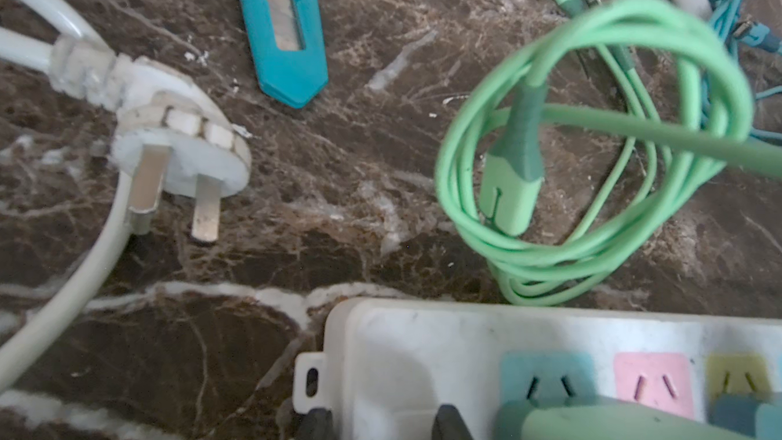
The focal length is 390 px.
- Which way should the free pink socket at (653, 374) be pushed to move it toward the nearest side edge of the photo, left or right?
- right
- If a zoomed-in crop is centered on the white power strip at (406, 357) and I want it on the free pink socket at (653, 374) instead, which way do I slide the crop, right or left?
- right
